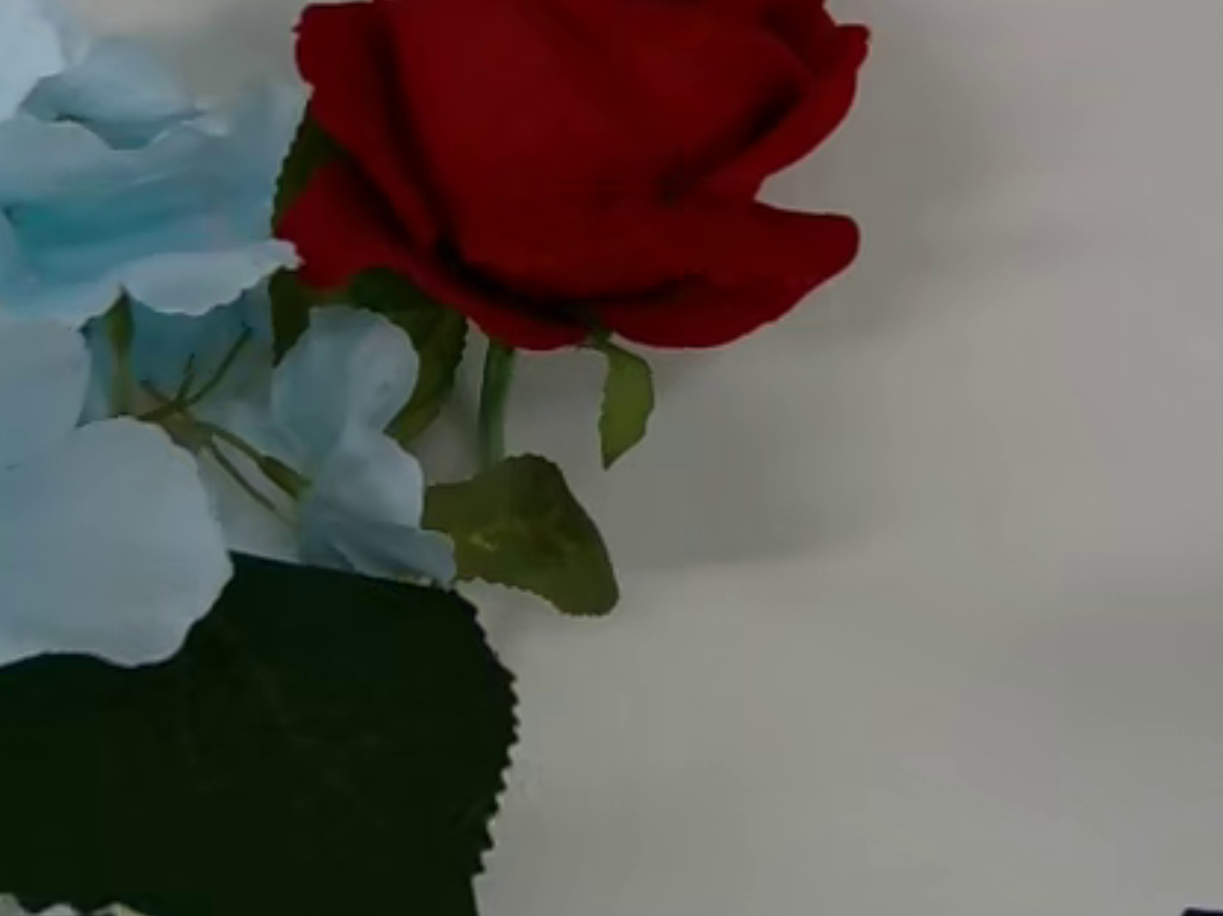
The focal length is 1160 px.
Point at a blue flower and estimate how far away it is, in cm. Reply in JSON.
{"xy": [25, 528], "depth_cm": 13.1}
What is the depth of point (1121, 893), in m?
0.25
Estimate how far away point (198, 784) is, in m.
0.13
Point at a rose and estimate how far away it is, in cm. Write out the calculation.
Location: (546, 89)
Opposite edges: (299, 28), (824, 136)
Size in pixels = sqrt((824 - 299)^2 + (136 - 28)^2) = 536 px
True size ≈ 7.5 cm
Distance = focal length * true size / size in pixels = 1160 * 7.5 / 536 = 16.2 cm
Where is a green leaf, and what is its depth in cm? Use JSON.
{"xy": [296, 749], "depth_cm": 13.4}
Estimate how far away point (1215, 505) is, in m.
0.22
